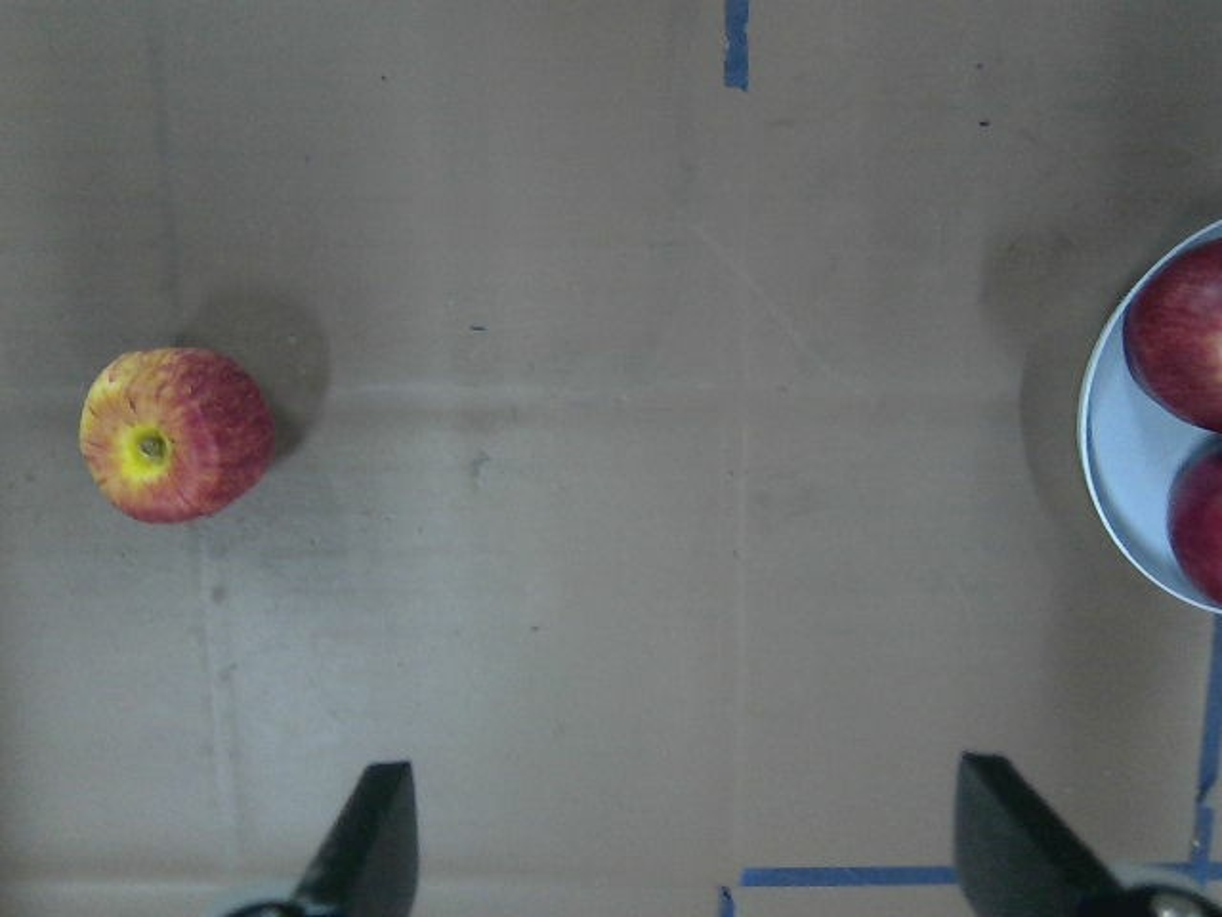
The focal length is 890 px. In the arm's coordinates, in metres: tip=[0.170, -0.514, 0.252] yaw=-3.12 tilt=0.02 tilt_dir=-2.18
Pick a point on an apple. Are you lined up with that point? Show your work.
Apple: at (176, 421)
Going straight down, the gripper lands at: (640, 537)
Gap right in the picture: about -0.178 m
Gap up in the picture: about 0.061 m
Picture right, in the arm's axes = (cos(yaw), sin(yaw)) = (cos(-3.12), sin(-3.12)) = (-1.000, -0.022)
Picture up, in the arm's axes = (-sin(yaw), cos(yaw)) = (0.022, -1.000)
Move = gap right * picture right + gap up * picture up = -0.178 * (-1.000, -0.022) + 0.061 * (0.022, -1.000) = (0.179, -0.057) m
Target = tip + move = (0.170, -0.514) + (0.179, -0.057) = (0.349, -0.571) m
Length of the move = sqrt(0.179^2 + (-0.057)^2) = 0.188 m
Lined up (within 0.02 m)? 0.188 >= 0.02, so no
